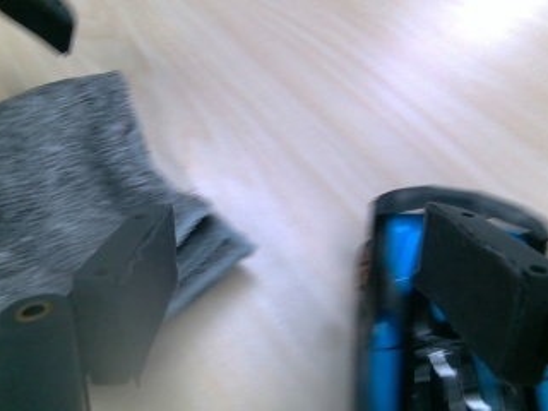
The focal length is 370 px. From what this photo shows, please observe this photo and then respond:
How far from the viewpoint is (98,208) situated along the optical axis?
0.548ft

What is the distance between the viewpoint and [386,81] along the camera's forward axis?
237mm

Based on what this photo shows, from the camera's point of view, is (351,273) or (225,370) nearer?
(225,370)

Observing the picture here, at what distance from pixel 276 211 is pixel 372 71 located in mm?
124

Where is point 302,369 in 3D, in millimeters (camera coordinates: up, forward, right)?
(-64, 145, 11)

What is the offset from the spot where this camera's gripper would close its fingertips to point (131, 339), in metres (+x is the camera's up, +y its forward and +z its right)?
(-0.018, -0.045, -0.032)

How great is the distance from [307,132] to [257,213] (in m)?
0.060

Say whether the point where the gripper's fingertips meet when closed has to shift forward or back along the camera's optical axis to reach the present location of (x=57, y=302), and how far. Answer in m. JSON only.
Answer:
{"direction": "back", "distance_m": 0.051}

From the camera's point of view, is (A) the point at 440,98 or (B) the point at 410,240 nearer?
(B) the point at 410,240

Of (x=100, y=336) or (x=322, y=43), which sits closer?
(x=100, y=336)

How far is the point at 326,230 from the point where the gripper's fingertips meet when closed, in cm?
6.9

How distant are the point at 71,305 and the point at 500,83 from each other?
269mm

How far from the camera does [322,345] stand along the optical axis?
0.493ft

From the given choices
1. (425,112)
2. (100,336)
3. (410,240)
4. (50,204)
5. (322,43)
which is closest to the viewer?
(100,336)

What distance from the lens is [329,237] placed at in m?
0.177

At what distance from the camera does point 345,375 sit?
5.68 inches

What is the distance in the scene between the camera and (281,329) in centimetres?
15.3

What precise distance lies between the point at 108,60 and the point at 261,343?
0.676 feet

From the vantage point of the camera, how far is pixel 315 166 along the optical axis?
199 mm

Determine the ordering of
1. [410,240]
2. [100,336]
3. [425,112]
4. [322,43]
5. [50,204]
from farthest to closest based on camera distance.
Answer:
[322,43] → [425,112] → [50,204] → [410,240] → [100,336]

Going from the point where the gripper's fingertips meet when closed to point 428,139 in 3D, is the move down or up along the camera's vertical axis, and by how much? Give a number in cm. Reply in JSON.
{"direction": "up", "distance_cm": 4.4}

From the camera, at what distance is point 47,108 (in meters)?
0.185

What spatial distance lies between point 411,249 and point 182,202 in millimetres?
93

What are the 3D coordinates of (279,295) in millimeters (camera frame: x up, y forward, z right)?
(-39, 161, 3)

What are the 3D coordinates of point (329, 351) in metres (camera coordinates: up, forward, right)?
(-0.058, 0.149, 0.022)

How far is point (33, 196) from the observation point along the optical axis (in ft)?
0.550
